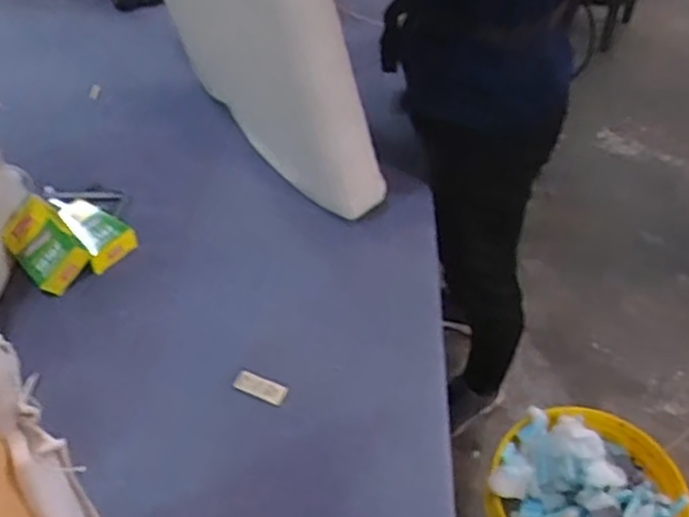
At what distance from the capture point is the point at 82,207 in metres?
1.01

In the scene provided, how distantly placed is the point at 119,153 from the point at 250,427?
25.61 inches

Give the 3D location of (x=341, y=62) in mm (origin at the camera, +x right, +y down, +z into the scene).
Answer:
(-4, -235, 834)

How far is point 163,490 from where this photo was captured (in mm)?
718

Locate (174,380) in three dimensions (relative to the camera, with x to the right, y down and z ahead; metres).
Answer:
(-0.201, 0.143, 0.820)

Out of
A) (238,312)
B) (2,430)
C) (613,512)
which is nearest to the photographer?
(2,430)

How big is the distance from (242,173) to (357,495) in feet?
1.90

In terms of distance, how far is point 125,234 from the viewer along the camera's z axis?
98.3 cm

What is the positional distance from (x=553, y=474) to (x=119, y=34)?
124.6cm

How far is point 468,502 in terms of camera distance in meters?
1.53

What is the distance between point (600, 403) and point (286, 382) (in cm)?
118.7

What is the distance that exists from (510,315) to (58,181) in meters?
0.89

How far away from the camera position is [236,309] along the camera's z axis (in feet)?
2.93

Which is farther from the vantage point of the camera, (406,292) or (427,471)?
(406,292)

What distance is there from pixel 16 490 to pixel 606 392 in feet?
5.21

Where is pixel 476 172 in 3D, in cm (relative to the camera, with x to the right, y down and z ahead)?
(23.3, -15.2, 122.4)

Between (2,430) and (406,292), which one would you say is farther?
(406,292)

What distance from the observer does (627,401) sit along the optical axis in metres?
1.73

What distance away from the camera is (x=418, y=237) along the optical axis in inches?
40.16

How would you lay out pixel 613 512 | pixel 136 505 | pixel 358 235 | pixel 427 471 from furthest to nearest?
pixel 613 512 → pixel 358 235 → pixel 427 471 → pixel 136 505

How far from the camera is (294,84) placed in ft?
2.94

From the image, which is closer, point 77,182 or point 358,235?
point 358,235

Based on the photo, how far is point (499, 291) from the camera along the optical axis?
1.27 meters
